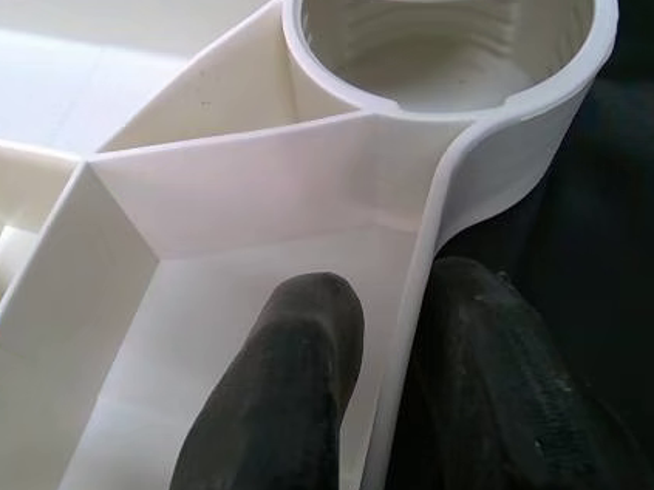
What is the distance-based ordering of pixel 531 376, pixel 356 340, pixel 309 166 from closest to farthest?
pixel 531 376, pixel 356 340, pixel 309 166

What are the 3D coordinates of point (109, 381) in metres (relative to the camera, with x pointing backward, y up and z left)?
(-0.129, -0.028, 0.045)

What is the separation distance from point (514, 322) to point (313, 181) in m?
0.06

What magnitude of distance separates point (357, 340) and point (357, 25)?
0.08 m

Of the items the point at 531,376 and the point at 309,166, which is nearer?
the point at 531,376

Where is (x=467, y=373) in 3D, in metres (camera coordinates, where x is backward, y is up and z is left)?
(-0.070, -0.014, -0.016)

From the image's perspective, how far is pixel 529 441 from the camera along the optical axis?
2.30 inches

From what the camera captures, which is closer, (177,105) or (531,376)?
(531,376)

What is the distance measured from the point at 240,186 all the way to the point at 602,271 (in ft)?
0.24

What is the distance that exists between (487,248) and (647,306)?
0.107ft

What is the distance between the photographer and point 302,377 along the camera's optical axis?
2.58 inches

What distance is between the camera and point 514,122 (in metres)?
0.10

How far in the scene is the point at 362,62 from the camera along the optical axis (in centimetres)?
14.5

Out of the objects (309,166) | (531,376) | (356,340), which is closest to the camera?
(531,376)

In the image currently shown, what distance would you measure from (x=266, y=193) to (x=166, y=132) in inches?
1.30

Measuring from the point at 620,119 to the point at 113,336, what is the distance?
120mm

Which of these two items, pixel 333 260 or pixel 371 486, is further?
pixel 333 260

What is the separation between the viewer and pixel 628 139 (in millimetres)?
137

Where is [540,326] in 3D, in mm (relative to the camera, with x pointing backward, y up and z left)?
(-72, -9, -25)

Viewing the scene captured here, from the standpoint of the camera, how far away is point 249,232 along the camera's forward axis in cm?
13.1

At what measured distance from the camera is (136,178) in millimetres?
121

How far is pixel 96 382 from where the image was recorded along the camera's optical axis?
0.414 ft

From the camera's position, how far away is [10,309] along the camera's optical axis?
10.4cm
